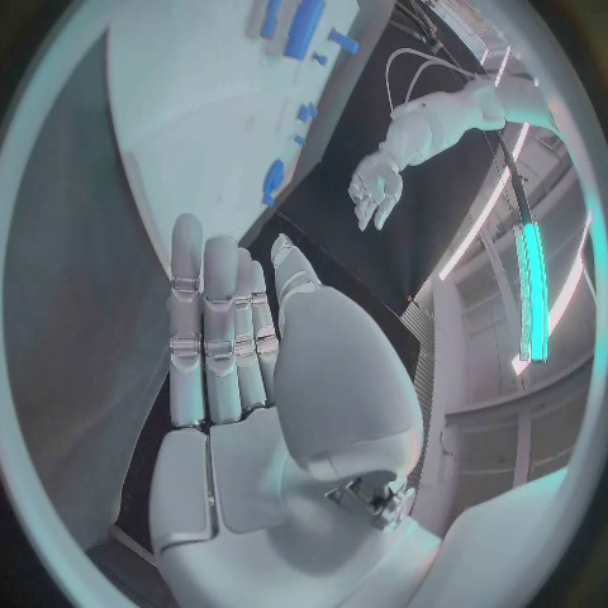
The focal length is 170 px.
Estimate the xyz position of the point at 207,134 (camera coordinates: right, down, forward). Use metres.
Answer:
(-0.078, -0.116, 0.108)

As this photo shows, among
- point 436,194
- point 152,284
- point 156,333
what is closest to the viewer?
point 152,284

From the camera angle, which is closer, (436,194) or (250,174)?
(250,174)

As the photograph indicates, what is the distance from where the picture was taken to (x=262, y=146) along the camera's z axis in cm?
20.7

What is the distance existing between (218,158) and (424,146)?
1.336 feet

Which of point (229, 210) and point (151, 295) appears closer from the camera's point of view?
point (151, 295)

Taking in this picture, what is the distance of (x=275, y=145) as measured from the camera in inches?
9.45

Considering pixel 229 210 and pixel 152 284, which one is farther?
pixel 229 210

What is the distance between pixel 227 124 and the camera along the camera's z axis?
0.399 ft

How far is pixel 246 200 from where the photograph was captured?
0.26 m

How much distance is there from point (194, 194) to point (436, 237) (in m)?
1.34

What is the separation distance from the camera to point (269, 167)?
10.65 inches

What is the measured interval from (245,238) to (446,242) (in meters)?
1.31

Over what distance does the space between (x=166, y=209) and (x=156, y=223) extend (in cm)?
1.3

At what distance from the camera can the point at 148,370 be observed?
0.661 ft

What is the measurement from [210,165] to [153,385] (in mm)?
303

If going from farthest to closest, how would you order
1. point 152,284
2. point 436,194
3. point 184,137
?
point 436,194, point 152,284, point 184,137

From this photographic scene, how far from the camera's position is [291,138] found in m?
0.28

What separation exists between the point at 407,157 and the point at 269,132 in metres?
0.30

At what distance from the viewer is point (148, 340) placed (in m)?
0.18

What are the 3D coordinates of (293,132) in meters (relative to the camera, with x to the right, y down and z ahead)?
(-0.009, -0.266, 0.269)

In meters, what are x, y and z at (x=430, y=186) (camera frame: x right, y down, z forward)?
(0.799, -0.565, 0.759)

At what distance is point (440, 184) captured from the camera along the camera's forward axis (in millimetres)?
724
